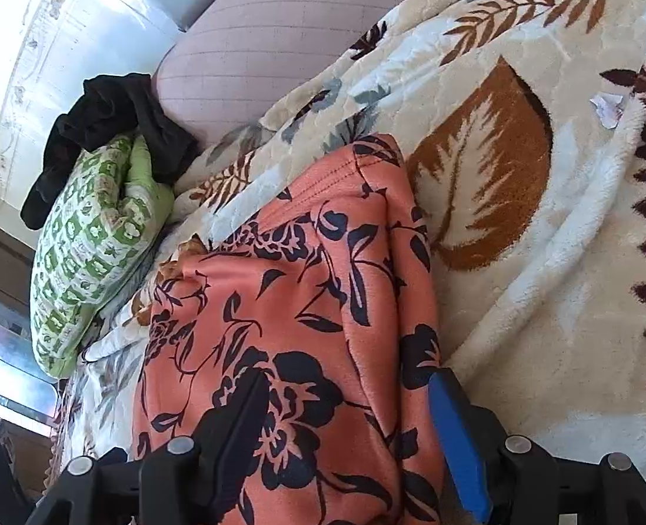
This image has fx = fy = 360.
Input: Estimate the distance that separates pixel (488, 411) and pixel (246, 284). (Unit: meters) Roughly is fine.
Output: 0.17 m
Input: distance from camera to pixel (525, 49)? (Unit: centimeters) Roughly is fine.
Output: 19 cm
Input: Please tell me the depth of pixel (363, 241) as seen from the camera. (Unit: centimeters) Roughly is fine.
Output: 16 cm
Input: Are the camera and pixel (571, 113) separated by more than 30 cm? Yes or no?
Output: no
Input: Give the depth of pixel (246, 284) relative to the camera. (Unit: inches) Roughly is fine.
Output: 9 in
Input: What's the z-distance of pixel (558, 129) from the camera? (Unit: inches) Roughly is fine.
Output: 6 in
